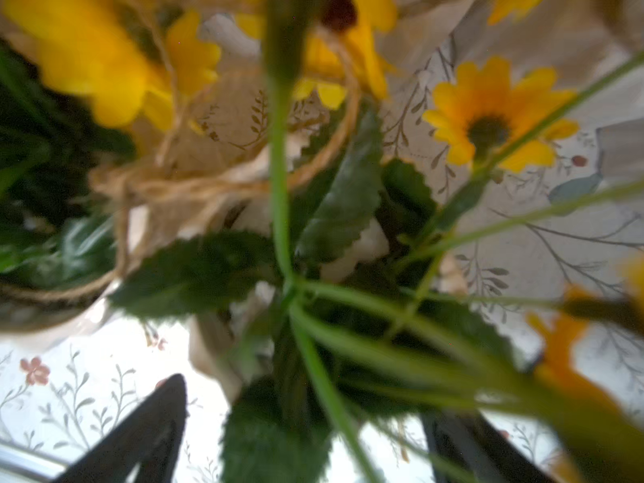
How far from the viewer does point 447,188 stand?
0.155 meters

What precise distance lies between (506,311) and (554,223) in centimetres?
5.4

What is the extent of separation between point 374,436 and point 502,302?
0.108 metres

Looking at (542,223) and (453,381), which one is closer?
(453,381)

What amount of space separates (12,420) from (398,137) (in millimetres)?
288

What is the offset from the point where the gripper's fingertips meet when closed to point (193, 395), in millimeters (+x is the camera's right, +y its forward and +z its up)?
(-75, 70, -40)

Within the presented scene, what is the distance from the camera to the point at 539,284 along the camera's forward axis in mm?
165

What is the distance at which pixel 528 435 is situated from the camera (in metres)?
0.177

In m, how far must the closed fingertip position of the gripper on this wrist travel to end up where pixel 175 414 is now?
0.043

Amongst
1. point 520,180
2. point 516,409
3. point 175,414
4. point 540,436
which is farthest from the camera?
point 540,436

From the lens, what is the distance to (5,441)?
0.166 metres

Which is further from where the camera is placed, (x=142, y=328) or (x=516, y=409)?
(x=142, y=328)

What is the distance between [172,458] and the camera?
3.21 inches

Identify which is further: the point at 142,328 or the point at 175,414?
the point at 142,328

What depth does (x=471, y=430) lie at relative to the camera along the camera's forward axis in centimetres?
7.3

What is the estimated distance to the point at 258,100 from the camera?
145 millimetres

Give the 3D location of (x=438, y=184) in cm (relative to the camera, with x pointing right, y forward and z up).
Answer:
(6.4, 15.4, 3.0)

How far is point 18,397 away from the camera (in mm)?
162

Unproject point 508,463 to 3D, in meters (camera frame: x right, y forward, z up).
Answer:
(0.040, 0.062, -0.045)

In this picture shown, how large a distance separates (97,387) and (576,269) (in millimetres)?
294

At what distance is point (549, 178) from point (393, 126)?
9.1 cm

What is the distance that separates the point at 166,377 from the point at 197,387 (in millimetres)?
20

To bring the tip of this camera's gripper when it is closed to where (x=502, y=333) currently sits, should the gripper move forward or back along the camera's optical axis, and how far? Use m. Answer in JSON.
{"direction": "forward", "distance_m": 0.072}

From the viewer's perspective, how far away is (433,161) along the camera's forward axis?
0.500 ft

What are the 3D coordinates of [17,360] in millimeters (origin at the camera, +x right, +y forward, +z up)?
(-190, 159, -69)

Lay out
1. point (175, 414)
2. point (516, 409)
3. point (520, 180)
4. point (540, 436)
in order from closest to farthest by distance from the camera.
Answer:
point (516, 409) < point (175, 414) < point (520, 180) < point (540, 436)

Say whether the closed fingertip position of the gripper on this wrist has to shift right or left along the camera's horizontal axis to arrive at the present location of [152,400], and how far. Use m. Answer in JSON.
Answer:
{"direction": "left", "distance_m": 0.044}
